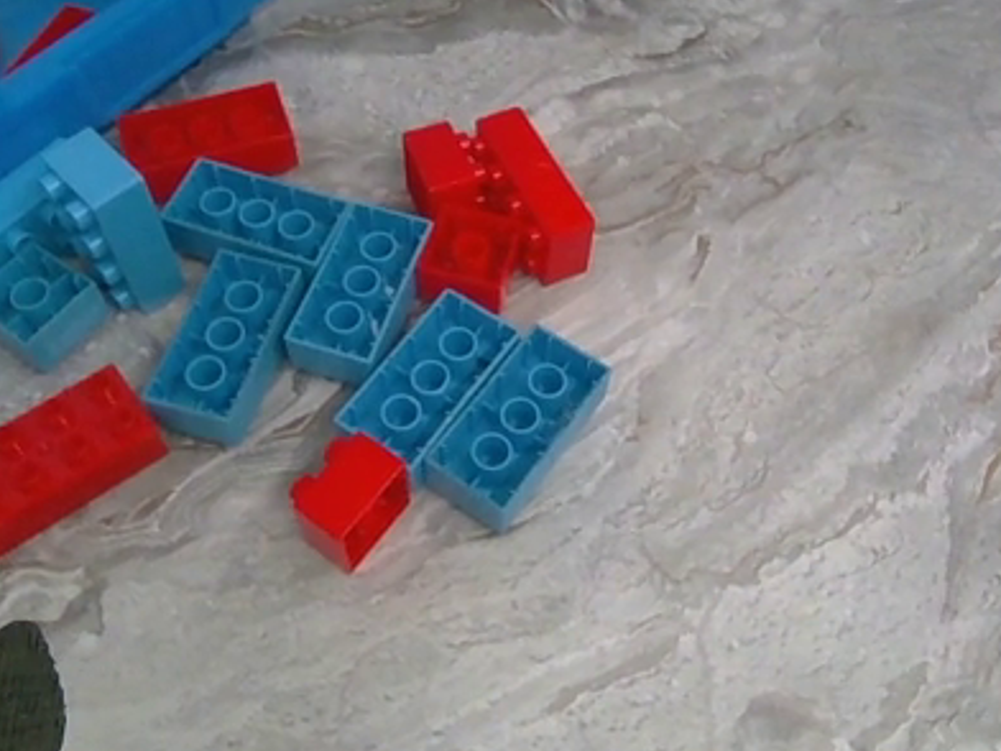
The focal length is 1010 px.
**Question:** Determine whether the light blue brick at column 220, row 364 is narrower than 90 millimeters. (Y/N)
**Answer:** Y.

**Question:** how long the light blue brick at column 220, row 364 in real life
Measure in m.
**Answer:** The estimated length of the light blue brick at column 220, row 364 is 0.067 meters.

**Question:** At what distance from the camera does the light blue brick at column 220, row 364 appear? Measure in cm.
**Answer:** The range from the camera to the light blue brick at column 220, row 364 is 33.4 centimeters.

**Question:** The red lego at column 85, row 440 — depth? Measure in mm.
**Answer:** The red lego at column 85, row 440 lies at roughly 320 millimeters from the camera.

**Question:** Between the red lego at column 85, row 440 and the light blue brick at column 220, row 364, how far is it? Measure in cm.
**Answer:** The direct distance between the light blue brick at column 220, row 364 and the red lego at column 85, row 440 works out to 4.8 centimeters.

